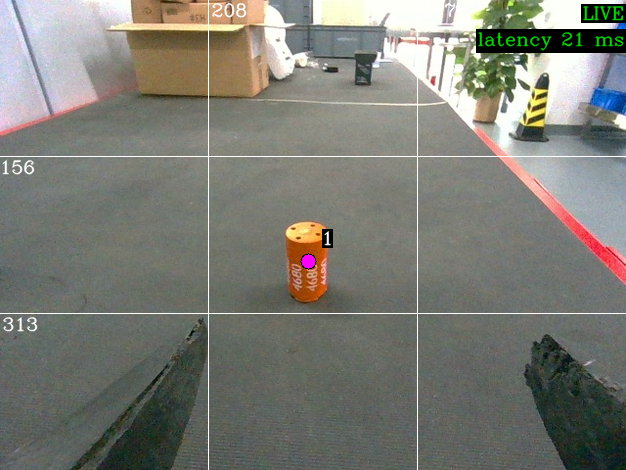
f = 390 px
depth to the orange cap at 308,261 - 41.5 cm
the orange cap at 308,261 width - 4.3 cm
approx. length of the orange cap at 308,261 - 9.1 cm
